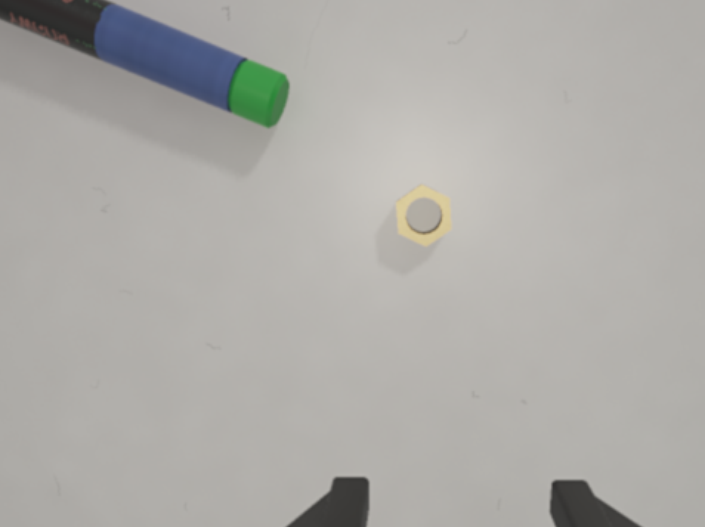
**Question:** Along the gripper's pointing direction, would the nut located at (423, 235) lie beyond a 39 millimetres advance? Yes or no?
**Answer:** no

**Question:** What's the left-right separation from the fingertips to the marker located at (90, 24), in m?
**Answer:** 0.079 metres left

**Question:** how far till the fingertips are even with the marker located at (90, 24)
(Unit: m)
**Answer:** 0.021 metres

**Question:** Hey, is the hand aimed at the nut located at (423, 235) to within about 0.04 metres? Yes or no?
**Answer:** no

